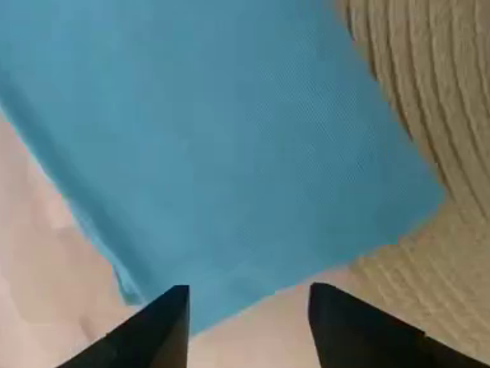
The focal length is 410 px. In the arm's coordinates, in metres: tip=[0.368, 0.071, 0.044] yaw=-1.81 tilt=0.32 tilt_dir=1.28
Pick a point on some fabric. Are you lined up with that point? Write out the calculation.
Fabric: pixel (197, 110)
Going straight down, the gripper lands at: (285, 245)
Offset right in the image ~ -0.032 m
Offset up in the image ~ 0.048 m
Image right, in the arm's axes = (cos(yaw), sin(yaw)) = (cos(-1.81), sin(-1.81)) = (-0.237, -0.972)
Image up, in the arm's axes = (-sin(yaw), cos(yaw)) = (0.972, -0.237)
Move = offset right * image right + offset up * image up = -0.032 * (-0.237, -0.972) + 0.048 * (0.972, -0.237) = (0.054, 0.020) m
Goal = tip + move = (0.368, 0.071) + (0.054, 0.020) = (0.422, 0.091) m
Distance to move = sqrt(0.054**2 + 0.020**2) = 0.058 m
Lined up (within 0.02 m)? 0.058 >= 0.02, so no
